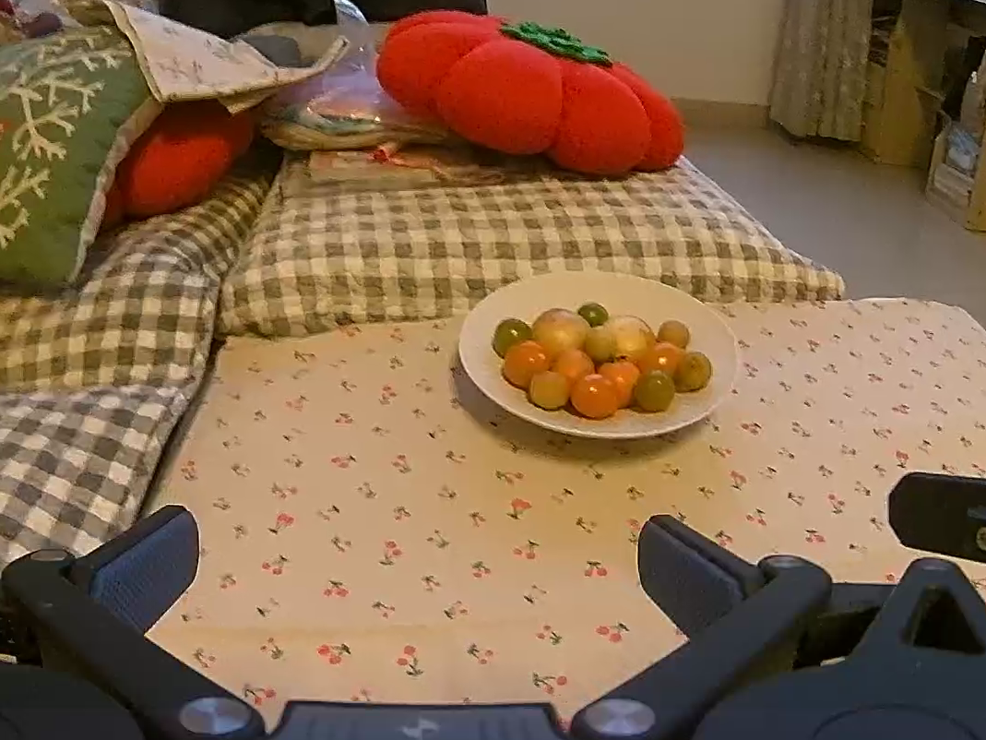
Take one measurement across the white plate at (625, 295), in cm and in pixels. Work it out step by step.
True span: about 21.1 cm
Edge pixels: (459, 341), (737, 369)
Span in the image = sqrt((737 - 459)^2 + (369 - 341)^2) = 279 px
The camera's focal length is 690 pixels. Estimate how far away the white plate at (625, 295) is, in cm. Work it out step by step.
Distance from the camera = focal length * true span / span in the image = 690 * 21.1 / 279 = 52.2 cm
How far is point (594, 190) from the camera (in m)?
0.689
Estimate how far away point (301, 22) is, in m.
1.185
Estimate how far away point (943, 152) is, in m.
1.670
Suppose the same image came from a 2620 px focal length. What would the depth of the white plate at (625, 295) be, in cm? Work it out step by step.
Distance from the camera = focal length * true span / span in the image = 2620 * 21.1 / 279 = 198.1 cm
